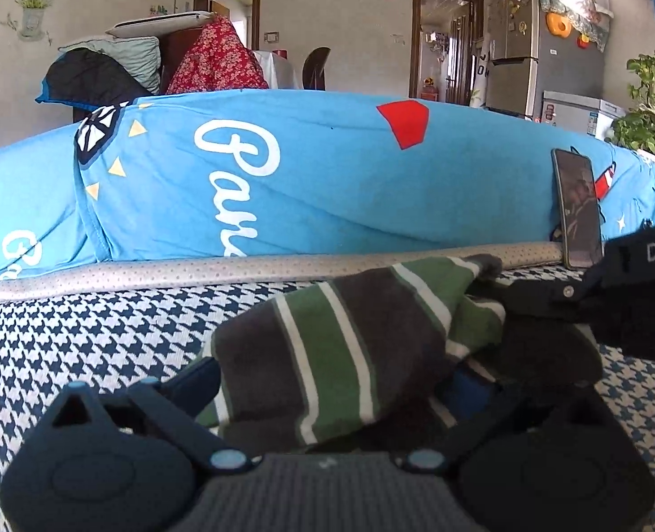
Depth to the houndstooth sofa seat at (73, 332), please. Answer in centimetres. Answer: ~23.2 centimetres
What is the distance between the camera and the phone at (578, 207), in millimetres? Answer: ~350 millimetres
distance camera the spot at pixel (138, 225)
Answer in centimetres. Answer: ~30.3 centimetres
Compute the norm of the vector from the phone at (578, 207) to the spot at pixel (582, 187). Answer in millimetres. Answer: ~33 millimetres
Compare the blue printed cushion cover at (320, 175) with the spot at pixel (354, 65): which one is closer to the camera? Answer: the blue printed cushion cover at (320, 175)
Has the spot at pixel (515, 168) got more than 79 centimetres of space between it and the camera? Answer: no
